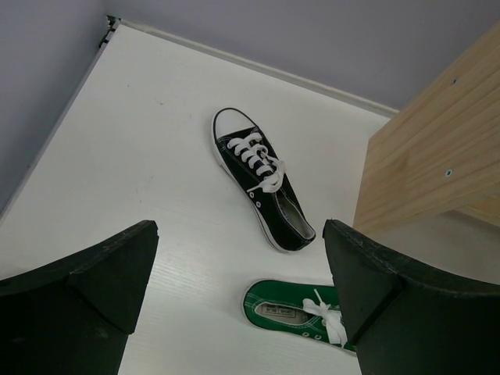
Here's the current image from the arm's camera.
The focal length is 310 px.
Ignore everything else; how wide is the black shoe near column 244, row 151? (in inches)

2.8

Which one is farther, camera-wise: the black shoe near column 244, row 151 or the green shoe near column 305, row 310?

black shoe

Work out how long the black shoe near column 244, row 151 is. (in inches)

9.7

